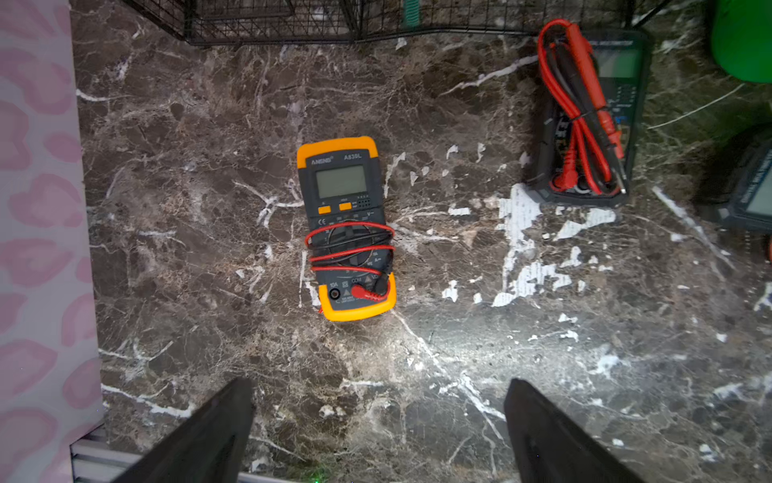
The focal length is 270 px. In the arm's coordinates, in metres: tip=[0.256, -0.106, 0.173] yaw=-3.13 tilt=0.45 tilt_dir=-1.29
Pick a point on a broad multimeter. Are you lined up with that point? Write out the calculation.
Broad multimeter: at (339, 168)
Where the gripper would land: (397, 298)
Offset right in the picture: about -0.047 m
Offset up in the picture: about 0.101 m
Picture right, in the arm's axes = (cos(yaw), sin(yaw)) = (cos(-3.13), sin(-3.13)) = (-1.000, -0.012)
Picture up, in the arm's axes = (-sin(yaw), cos(yaw)) = (0.012, -1.000)
Move = offset right * picture right + offset up * picture up = -0.047 * (-1.000, -0.012) + 0.101 * (0.012, -1.000) = (0.048, -0.100) m
Goal = tip + move = (0.256, -0.106) + (0.048, -0.100) = (0.304, -0.206) m
Distance to move = sqrt(0.048^2 + (-0.100)^2) = 0.111 m
Lined up (within 0.02 m)? 0.111 >= 0.02, so no
